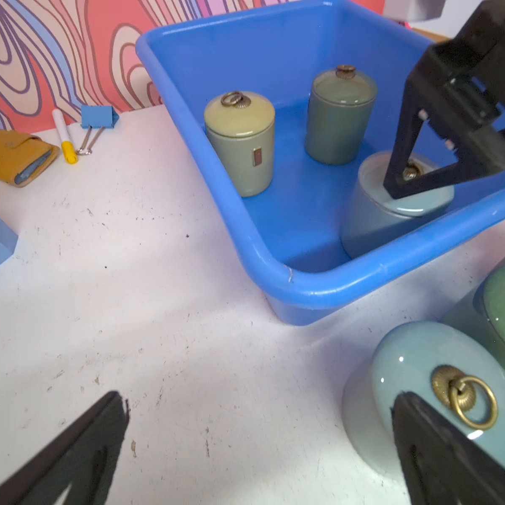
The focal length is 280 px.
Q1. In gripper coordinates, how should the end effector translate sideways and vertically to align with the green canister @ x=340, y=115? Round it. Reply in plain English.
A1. The in-plane displacement from the gripper axis to the green canister @ x=340, y=115 amounts to 10 cm right and 7 cm up.

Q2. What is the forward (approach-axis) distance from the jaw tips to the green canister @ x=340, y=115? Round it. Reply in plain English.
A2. Along the tool axis, the green canister @ x=340, y=115 sits beyond the tool tip by 31 cm.

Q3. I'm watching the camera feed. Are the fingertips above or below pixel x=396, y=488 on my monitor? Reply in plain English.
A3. In the picture, the fingertips are above pixel x=396, y=488.

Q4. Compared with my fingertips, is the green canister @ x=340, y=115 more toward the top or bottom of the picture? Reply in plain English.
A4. The green canister @ x=340, y=115 is closer to the top edge than the fingertips.

